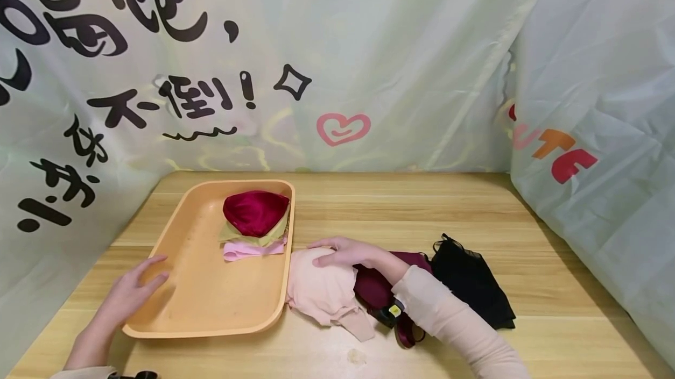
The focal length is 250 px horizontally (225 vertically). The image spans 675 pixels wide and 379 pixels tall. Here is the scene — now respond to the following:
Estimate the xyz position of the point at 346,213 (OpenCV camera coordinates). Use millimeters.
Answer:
(21, 65, 609)

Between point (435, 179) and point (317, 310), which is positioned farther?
point (435, 179)

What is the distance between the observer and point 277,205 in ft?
1.784

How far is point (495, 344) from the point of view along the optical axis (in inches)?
12.42

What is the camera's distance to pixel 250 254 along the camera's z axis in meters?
0.513

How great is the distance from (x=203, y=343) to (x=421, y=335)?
35.2 cm

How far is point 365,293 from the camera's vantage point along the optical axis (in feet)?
1.427

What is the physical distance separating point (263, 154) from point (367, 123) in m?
0.284

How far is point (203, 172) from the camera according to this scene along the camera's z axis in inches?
29.04

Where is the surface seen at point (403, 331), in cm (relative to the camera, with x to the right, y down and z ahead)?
(10.5, 25.1, 40.4)

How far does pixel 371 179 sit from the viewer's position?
708 millimetres

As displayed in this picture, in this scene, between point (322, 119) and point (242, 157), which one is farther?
point (242, 157)

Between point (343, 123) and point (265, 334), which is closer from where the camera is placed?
point (265, 334)

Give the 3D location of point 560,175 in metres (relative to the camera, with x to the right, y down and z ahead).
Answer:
(0.459, -0.032, 0.527)

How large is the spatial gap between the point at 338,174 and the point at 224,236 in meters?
0.350

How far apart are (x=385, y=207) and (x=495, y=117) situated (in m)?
0.332

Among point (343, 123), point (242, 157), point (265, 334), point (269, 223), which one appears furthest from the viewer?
point (242, 157)

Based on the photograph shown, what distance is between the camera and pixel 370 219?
593 mm

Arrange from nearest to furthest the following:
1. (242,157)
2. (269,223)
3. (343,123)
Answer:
(269,223), (343,123), (242,157)

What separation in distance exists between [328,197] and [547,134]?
493mm

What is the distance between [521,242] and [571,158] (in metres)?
0.209

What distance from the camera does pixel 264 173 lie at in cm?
72.1

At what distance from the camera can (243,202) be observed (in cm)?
52.1
